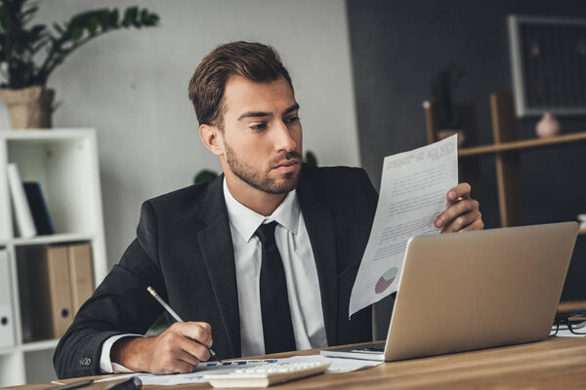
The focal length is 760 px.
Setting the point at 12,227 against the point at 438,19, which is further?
the point at 438,19

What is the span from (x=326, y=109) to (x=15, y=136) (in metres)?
1.60

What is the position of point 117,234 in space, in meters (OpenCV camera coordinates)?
(-0.79, 0.18, 3.45)

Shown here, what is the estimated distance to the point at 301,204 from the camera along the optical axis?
73.8 inches

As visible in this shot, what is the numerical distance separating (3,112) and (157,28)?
0.82m

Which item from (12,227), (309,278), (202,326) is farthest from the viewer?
(12,227)

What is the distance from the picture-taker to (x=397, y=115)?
442 centimetres

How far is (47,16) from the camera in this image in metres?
3.36

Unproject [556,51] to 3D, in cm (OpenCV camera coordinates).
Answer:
(174, -95, 502)

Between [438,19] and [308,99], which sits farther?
[438,19]

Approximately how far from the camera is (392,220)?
140cm

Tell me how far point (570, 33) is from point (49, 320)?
3.86 m

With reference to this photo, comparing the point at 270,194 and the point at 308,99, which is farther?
the point at 308,99

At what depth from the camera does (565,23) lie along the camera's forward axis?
16.7 feet

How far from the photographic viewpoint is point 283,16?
3875mm

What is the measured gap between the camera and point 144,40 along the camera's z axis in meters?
3.55

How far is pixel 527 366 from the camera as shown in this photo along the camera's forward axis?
1.07 meters

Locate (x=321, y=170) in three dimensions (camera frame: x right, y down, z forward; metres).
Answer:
(0.07, -0.06, 1.98)

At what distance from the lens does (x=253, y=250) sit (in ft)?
5.87

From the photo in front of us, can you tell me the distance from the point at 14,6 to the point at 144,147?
84 centimetres

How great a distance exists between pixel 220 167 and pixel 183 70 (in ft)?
1.62

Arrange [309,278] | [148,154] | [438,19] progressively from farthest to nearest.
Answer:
[438,19] → [148,154] → [309,278]

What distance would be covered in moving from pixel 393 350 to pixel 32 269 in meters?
2.20
